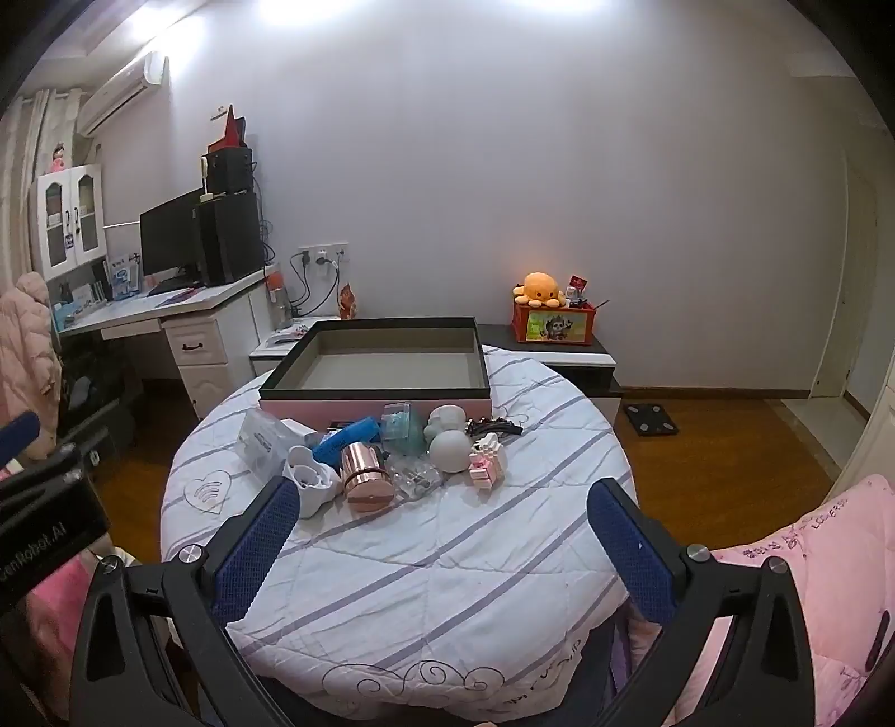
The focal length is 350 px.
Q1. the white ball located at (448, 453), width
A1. The white ball located at (448, 453) is roughly 41 mm across.

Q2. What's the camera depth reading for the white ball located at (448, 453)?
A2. From where the picture was taken, the white ball located at (448, 453) is about 339 mm away.

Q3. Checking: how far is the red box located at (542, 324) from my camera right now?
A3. The red box located at (542, 324) is at a depth of 1341 mm.

